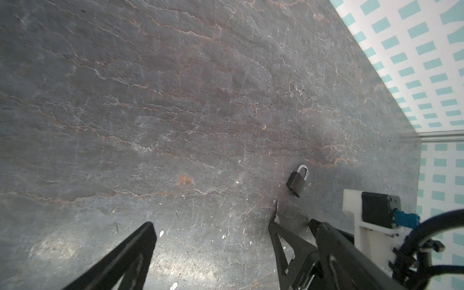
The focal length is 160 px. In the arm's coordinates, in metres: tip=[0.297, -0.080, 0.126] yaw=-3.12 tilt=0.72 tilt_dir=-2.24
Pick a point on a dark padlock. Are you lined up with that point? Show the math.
Dark padlock: pixel (297, 181)
Where the gripper would land, going straight down: (185, 191)
Offset right in the image ≈ 0.185 m
Offset up in the image ≈ -0.003 m
Image right, in the arm's axes = (cos(yaw), sin(yaw)) = (cos(-3.12), sin(-3.12)) = (-1.000, -0.022)
Image up, in the arm's axes = (-sin(yaw), cos(yaw)) = (0.022, -1.000)
Move = offset right · image right + offset up · image up = 0.185 · (-1.000, -0.022) + (-0.003) · (0.022, -1.000) = (-0.185, -0.001) m
New position = tip + move = (0.297, -0.080) + (-0.185, -0.001) = (0.112, -0.081) m
Distance to move = √((-0.185)² + (-0.001)²) = 0.185 m
Lined up (within 0.02 m)? 0.185 ≥ 0.02, so no
